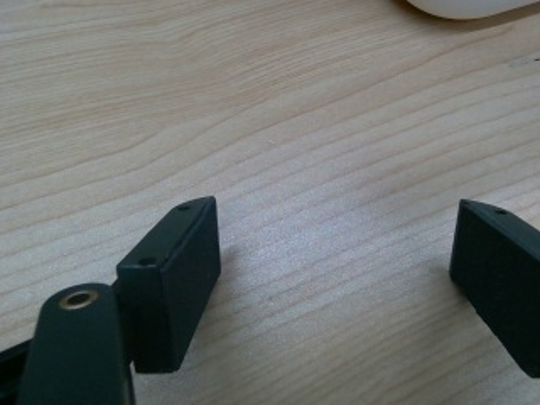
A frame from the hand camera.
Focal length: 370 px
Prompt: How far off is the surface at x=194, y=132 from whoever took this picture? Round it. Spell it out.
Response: Fourteen centimetres.

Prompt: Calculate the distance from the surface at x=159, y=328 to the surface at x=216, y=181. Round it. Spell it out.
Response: Six centimetres.

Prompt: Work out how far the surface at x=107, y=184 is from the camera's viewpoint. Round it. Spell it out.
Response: Thirteen centimetres.

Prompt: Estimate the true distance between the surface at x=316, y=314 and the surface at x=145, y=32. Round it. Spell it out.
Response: Fourteen centimetres.

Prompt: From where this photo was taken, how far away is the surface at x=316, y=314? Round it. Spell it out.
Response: Ten centimetres.

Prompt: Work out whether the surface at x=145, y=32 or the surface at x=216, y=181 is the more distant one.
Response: The surface at x=145, y=32.

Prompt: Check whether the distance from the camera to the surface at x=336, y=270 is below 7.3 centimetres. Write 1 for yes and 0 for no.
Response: 0

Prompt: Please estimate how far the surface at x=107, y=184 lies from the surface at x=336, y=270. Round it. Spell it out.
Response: Eight centimetres.

